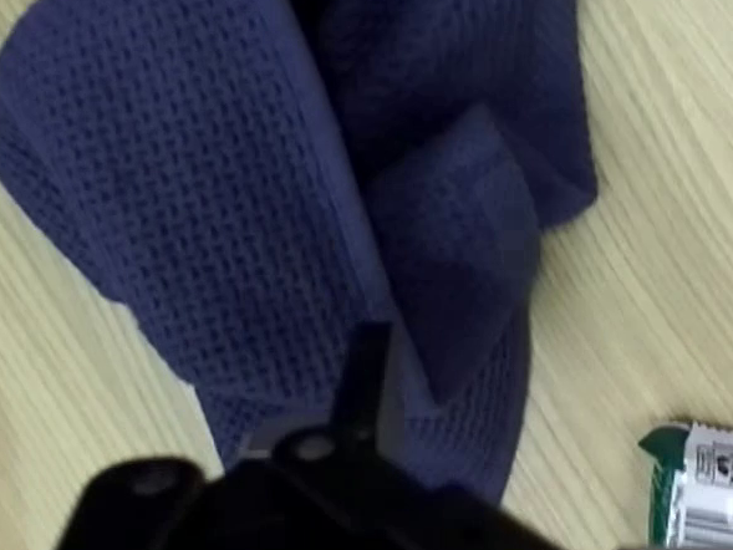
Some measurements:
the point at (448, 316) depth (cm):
25.9
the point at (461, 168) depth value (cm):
25.2
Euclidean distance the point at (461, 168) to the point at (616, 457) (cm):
11.2
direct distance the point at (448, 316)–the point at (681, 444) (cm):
8.8
